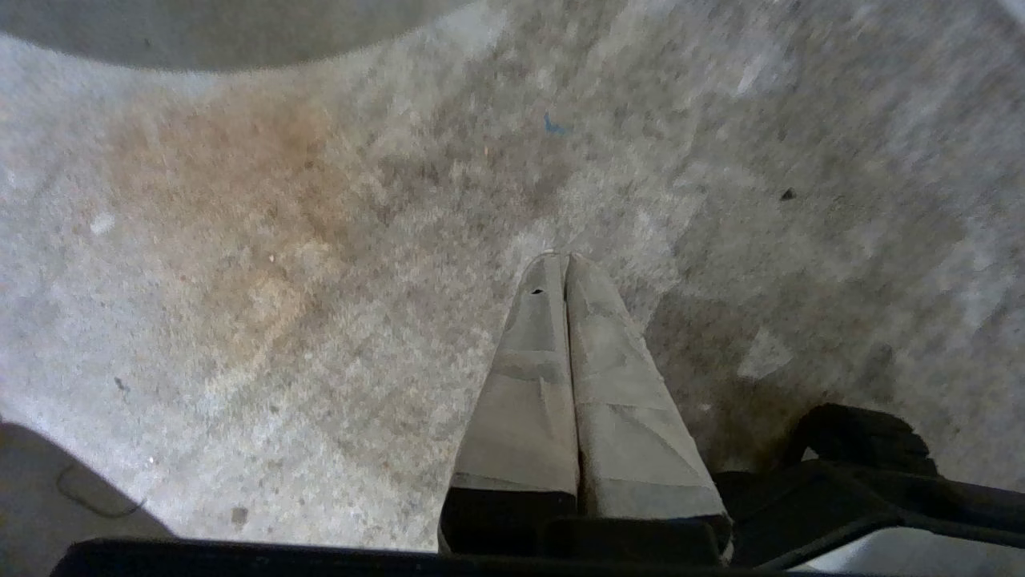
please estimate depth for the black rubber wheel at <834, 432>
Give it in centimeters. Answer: 48.5
